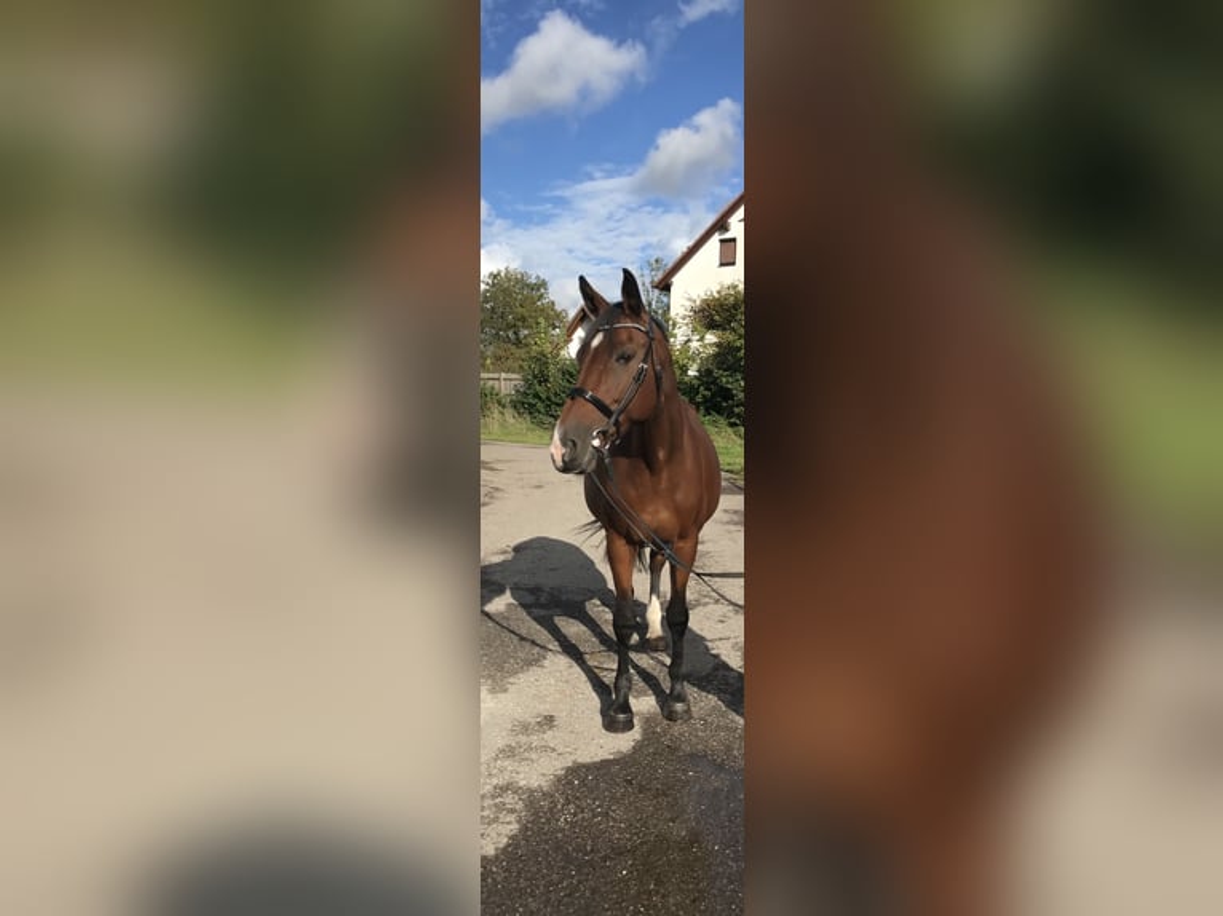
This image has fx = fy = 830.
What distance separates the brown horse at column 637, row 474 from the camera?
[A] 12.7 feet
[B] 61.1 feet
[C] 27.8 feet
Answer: A
